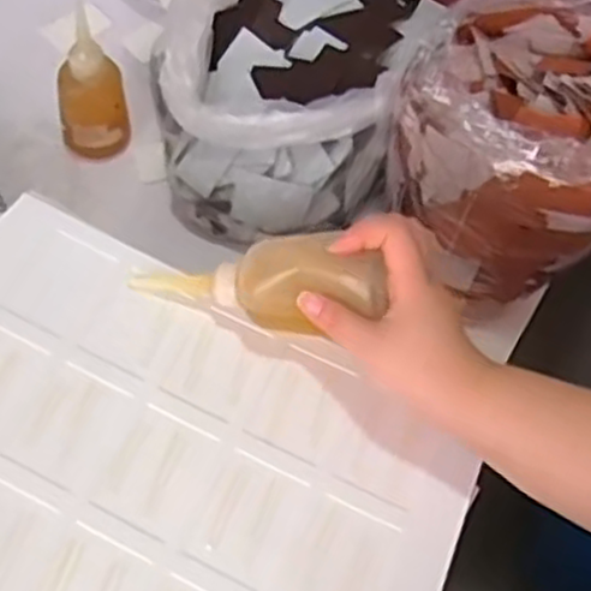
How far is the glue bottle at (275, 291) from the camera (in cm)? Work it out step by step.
Opposite edges: (131, 287), (383, 264)
True size: about 16.2 cm
Apparent size = sqrt((383 - 131)^2 + (287 - 264)^2) = 253 px
Focal length: about 860 px
Distance = focal length * true size / apparent size = 860 * 16.2 / 253 = 55.1 cm
